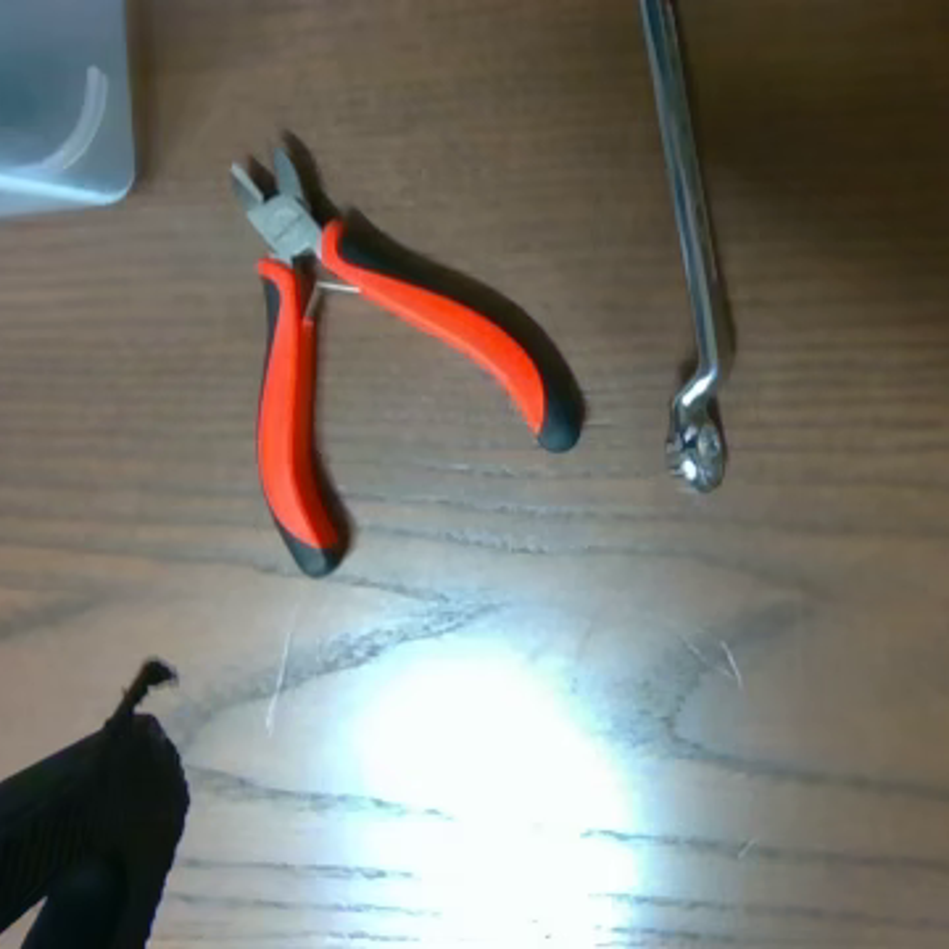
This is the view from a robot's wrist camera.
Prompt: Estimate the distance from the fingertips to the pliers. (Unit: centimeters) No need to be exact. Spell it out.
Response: fifteen centimetres

